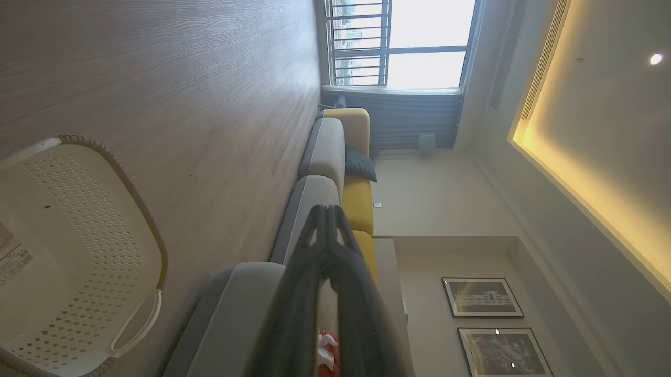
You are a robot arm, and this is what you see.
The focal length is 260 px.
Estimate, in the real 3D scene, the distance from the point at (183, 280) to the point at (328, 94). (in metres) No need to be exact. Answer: Approximately 3.39m.
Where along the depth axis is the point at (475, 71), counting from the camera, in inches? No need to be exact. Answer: The camera is 148in from the point at (475, 71).
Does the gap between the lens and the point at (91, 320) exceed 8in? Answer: Yes
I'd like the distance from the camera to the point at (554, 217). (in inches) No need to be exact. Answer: 106in.
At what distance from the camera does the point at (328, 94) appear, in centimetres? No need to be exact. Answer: Somewhere near 373cm.
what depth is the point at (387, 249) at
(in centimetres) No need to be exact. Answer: 258cm or so.
